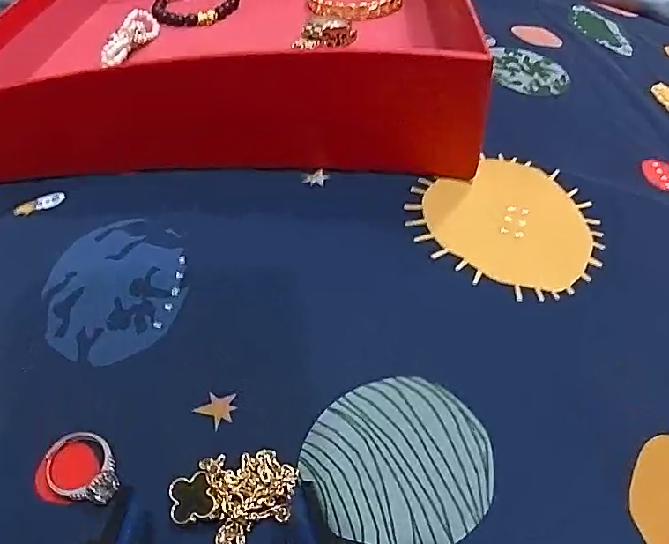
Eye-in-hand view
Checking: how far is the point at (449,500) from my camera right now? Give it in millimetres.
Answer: 121 mm
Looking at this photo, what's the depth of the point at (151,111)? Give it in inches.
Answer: 7.1 in
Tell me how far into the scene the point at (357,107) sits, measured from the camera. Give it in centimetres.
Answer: 17.6 cm
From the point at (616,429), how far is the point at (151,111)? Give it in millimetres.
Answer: 178 mm
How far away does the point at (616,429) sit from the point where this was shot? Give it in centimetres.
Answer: 13.2 cm
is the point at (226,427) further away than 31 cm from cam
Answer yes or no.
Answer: no
